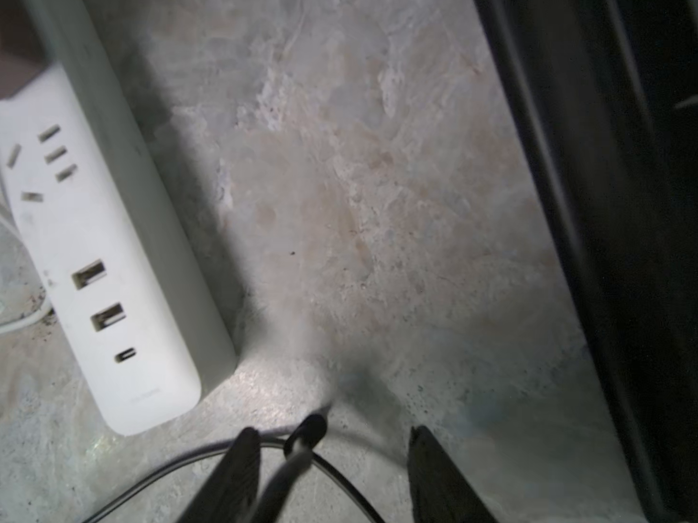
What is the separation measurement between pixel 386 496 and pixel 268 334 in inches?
2.96

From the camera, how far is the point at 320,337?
0.402 feet

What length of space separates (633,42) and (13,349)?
23.2 centimetres

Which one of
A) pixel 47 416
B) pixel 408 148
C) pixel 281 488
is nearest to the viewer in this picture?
pixel 281 488

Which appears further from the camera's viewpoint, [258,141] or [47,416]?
[47,416]

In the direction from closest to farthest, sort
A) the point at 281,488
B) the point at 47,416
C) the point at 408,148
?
the point at 281,488, the point at 408,148, the point at 47,416

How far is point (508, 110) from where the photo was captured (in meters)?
0.108

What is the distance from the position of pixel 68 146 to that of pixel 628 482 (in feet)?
0.702

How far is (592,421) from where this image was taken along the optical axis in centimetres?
11.7

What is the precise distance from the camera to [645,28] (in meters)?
0.070

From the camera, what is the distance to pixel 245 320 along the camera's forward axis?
124 millimetres

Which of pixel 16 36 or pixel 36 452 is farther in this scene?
pixel 36 452

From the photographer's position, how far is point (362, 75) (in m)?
0.111

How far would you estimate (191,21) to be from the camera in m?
0.112

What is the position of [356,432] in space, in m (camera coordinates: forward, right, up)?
(0.126, 0.003, -0.062)

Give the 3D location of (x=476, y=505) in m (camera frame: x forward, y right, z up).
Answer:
(0.070, 0.027, -0.048)

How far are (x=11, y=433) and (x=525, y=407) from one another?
223 mm

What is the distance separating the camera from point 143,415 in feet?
0.334

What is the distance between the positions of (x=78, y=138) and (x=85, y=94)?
0.015 metres

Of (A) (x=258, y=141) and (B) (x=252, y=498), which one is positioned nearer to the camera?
(B) (x=252, y=498)

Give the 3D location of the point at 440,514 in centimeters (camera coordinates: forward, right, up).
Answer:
(6.6, 1.8, -4.7)

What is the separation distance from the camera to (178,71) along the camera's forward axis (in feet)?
0.376
